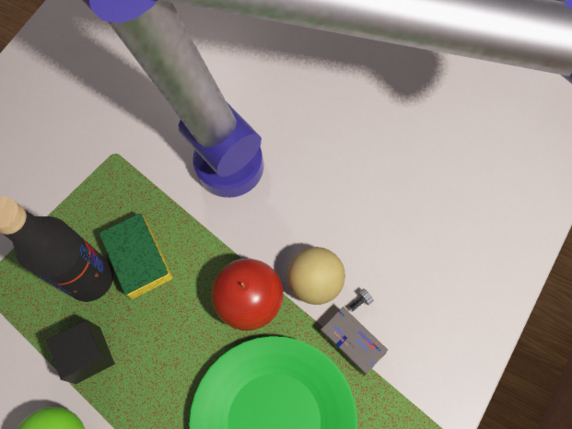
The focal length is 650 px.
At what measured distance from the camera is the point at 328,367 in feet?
2.380

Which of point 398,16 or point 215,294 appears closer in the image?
point 398,16

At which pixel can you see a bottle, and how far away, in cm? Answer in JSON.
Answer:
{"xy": [52, 250], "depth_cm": 64.4}

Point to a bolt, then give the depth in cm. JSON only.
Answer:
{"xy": [362, 299], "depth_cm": 75.6}

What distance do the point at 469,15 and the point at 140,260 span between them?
1.587 ft

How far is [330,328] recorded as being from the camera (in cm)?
73.3

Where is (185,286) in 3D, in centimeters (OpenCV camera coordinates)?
(-12.2, 8.8, 78.7)

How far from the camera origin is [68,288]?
2.377 feet

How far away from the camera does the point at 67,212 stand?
830 mm

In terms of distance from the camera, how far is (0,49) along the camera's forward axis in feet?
6.641

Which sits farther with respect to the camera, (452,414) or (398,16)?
(452,414)

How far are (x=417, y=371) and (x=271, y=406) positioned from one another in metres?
0.171

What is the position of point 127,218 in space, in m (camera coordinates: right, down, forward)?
(-0.201, 0.005, 0.822)

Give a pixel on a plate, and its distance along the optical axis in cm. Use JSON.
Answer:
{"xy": [273, 415], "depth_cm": 72.5}

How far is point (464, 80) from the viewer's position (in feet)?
2.834

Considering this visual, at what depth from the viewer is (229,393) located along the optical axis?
2.407ft

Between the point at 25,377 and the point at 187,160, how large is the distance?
326 millimetres

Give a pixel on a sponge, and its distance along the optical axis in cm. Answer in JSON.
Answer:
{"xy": [135, 256], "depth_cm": 77.2}

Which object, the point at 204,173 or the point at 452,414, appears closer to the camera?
the point at 452,414

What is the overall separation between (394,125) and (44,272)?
46.4 centimetres

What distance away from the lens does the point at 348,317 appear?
0.736m
